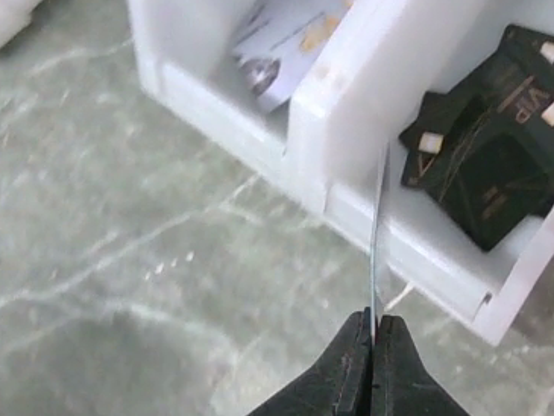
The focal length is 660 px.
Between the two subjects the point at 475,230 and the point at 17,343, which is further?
the point at 17,343

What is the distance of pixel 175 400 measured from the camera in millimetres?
385

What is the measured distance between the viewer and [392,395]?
90 mm

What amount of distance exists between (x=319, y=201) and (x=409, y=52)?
3.25 inches

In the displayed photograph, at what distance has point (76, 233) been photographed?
0.435 m

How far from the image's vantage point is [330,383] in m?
0.097

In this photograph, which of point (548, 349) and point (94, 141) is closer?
point (548, 349)

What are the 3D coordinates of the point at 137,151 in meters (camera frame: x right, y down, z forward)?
(-0.082, -0.034, 0.426)

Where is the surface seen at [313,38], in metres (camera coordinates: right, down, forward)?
(0.022, -0.095, 0.379)

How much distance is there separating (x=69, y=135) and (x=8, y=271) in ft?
0.307

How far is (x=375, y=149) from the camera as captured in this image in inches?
13.17

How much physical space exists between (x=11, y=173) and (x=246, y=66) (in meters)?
0.179

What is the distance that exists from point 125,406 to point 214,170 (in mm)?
146

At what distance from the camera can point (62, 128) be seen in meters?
0.454

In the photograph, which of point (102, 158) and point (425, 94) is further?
point (102, 158)

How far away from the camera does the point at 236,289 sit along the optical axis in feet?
1.249

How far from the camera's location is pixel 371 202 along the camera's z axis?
1.020ft

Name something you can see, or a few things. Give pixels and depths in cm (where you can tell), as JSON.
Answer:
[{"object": "thin credit card", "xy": [372, 239]}, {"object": "white two-part bin", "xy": [384, 49], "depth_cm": 28.9}]
